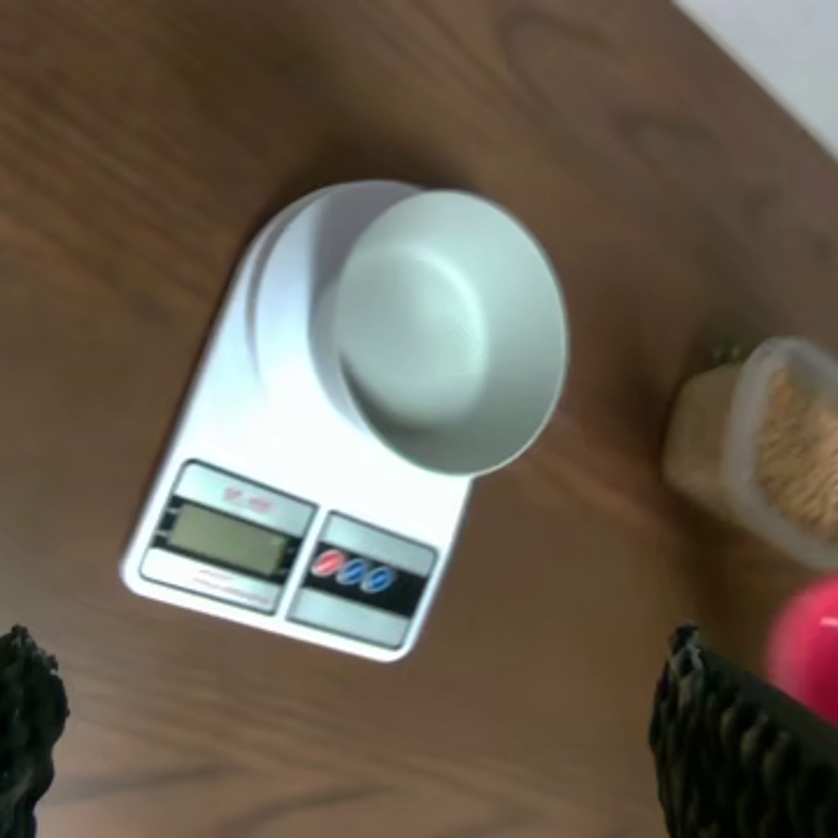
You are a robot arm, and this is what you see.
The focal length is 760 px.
how much further forward from the gripper tips to the scale at (294, 536)
I need it in mm. Return JSON. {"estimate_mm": 220}
With a tolerance of 50 millimetres, is the gripper pointed at the scale at (294, 536)? Return JSON. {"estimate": false}
